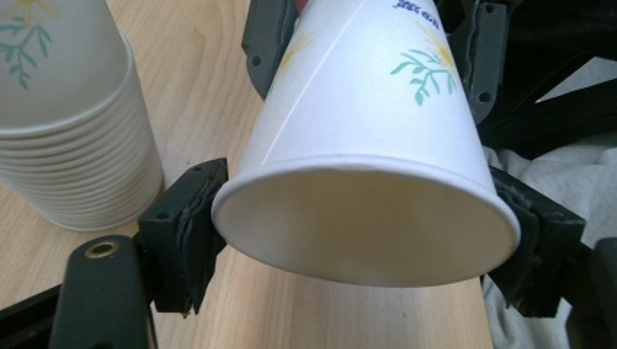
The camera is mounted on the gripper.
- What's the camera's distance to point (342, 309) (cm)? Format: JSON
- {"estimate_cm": 19.7}
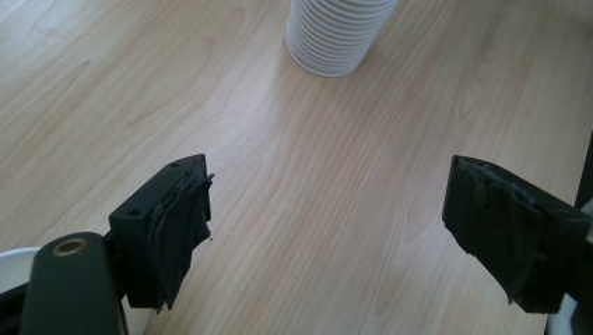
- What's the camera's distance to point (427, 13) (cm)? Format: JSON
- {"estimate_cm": 30.7}
